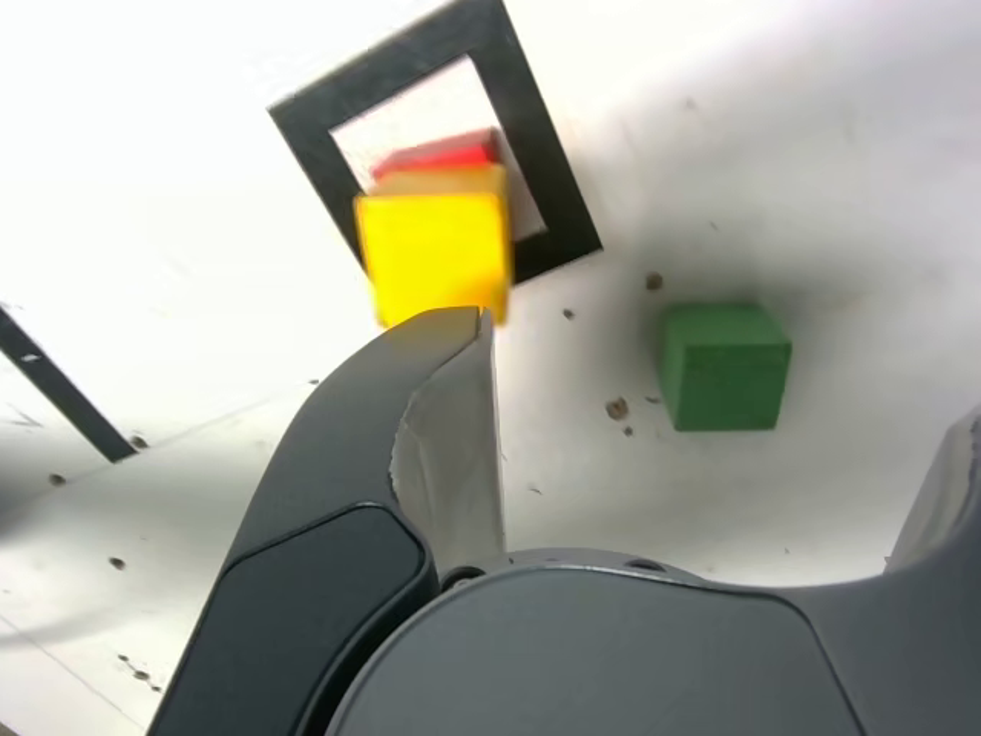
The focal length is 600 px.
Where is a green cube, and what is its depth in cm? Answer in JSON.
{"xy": [724, 364], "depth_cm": 22.6}
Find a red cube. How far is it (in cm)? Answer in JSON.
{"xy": [445, 154], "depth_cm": 19.9}
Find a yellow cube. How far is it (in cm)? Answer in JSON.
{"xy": [436, 253], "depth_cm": 16.8}
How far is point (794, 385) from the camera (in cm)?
27.2
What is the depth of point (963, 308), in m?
0.249
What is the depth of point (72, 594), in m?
0.387
